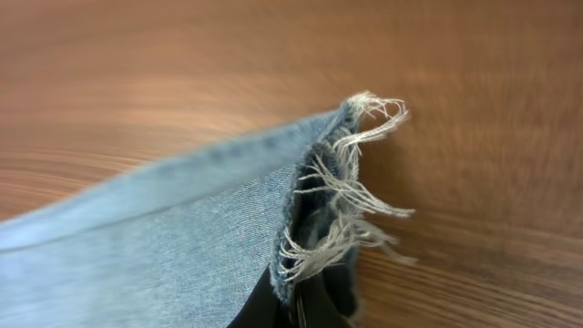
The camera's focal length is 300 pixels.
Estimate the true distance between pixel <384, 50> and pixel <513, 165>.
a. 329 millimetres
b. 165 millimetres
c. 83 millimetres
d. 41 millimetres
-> c
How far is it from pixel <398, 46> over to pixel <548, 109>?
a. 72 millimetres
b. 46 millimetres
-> a
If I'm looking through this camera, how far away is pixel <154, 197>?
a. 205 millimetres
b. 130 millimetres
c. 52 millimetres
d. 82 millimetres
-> a
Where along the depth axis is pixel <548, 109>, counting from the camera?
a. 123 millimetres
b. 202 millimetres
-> a
